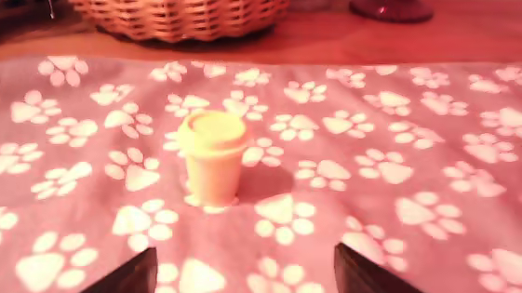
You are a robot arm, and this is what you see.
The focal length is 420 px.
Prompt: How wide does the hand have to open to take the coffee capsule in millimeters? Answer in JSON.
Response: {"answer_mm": 27}

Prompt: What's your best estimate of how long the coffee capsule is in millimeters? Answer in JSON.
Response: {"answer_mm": 49}

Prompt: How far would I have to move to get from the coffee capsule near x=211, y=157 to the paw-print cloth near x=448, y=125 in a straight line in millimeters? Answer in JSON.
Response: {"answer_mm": 184}

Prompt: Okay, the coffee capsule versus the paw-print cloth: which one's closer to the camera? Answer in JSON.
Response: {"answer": "coffee capsule"}

